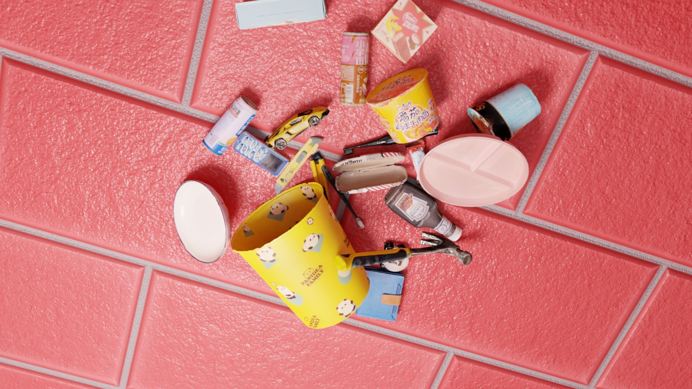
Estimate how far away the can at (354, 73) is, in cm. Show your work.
Endpoints: (355, 32), (352, 105)
True size: about 15.3 cm
Size in pixels = sqrt((355 - 352)^2 + (105 - 32)^2) = 73 px
Focal length: about 500 px
Depth = focal length * true size / size in pixels = 500 * 15.3 / 73 = 104.8 cm
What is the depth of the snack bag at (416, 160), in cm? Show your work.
Endpoints: (405, 146), (418, 178)
True size: about 7.8 cm
Size in pixels = sqrt((418 - 405)^2 + (178 - 146)^2) = 35 px
Depth = focal length * true size / size in pixels = 500 * 7.8 / 35 = 111.4 cm
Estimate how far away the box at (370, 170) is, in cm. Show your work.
Endpoints: (335, 180), (405, 169)
True size: about 15.7 cm
Size in pixels = sqrt((405 - 335)^2 + (180 - 169)^2) = 71 px
Depth = focal length * true size / size in pixels = 500 * 15.7 / 71 = 110.6 cm
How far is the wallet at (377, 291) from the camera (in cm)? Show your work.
Endpoints: (385, 269), (375, 318)
True size: about 12.4 cm
Size in pixels = sqrt((385 - 375)^2 + (318 - 269)^2) = 50 px
Depth = focal length * true size / size in pixels = 500 * 12.4 / 50 = 124.0 cm
